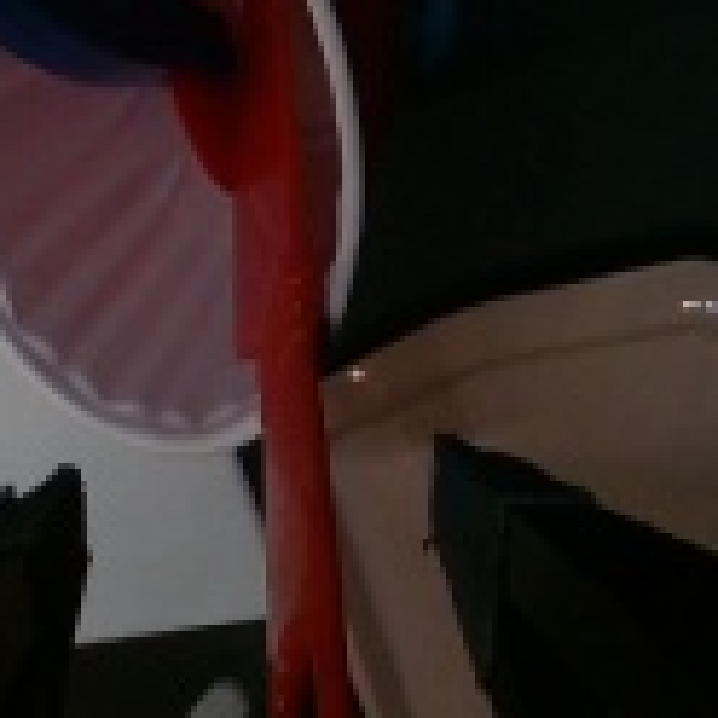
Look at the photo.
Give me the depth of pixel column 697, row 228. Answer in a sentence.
I'd say 26.2cm.

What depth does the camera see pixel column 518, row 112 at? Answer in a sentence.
That's 26.4cm.

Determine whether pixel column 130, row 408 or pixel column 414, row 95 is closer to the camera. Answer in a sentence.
Pixel column 130, row 408 is nearer.

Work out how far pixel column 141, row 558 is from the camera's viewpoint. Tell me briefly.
Around 36.5cm.

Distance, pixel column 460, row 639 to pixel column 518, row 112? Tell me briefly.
14.6cm or so.

